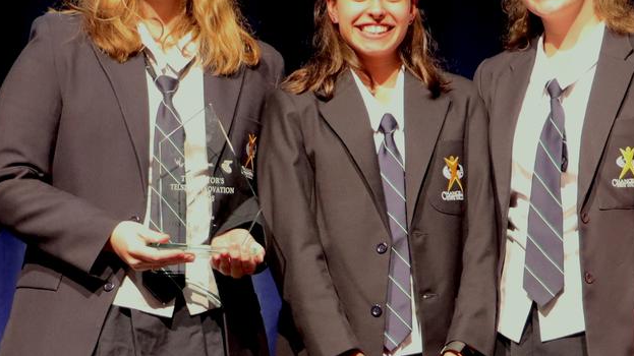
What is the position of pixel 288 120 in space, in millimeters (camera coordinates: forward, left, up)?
(2471, 58, 117)

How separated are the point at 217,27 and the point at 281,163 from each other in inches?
12.2

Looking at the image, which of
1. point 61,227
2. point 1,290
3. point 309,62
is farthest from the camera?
point 1,290

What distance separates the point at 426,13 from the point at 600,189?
4.09 ft

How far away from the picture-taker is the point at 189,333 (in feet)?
7.52

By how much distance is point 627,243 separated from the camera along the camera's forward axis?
96.1 inches

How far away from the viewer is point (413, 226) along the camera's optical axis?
2423 mm

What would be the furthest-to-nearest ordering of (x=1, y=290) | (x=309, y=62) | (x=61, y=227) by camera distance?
(x=1, y=290) > (x=309, y=62) > (x=61, y=227)

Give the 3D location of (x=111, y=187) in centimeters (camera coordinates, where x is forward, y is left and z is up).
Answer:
(231, 39, -2)

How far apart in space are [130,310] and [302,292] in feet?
1.09

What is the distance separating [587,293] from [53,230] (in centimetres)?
104

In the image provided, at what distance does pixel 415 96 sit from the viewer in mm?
2522

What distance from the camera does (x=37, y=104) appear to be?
2321mm

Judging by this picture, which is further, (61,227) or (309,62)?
(309,62)

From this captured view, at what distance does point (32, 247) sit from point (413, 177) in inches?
30.0

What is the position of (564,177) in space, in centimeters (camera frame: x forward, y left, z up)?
(248, -50, 0)

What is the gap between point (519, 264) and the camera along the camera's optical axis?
247cm

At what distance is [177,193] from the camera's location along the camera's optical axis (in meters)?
2.24

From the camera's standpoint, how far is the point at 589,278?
7.90ft

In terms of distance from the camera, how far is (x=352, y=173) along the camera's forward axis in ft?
7.98

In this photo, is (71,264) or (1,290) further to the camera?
(1,290)

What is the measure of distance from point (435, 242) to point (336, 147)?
274 mm
